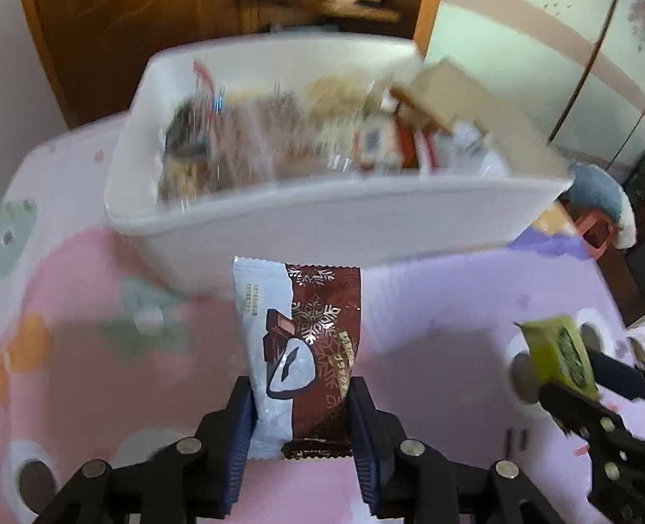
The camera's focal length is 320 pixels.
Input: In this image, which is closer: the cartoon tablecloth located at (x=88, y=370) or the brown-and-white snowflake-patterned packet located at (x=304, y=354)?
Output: The brown-and-white snowflake-patterned packet.
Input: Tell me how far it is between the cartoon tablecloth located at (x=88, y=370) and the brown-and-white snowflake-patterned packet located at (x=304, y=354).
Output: 159 mm.
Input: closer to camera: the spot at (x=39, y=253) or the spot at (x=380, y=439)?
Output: The spot at (x=380, y=439).
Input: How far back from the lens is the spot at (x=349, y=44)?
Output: 289 mm.
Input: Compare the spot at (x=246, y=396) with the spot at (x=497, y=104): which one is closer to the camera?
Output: The spot at (x=246, y=396).
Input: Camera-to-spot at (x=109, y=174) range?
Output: 139 mm.
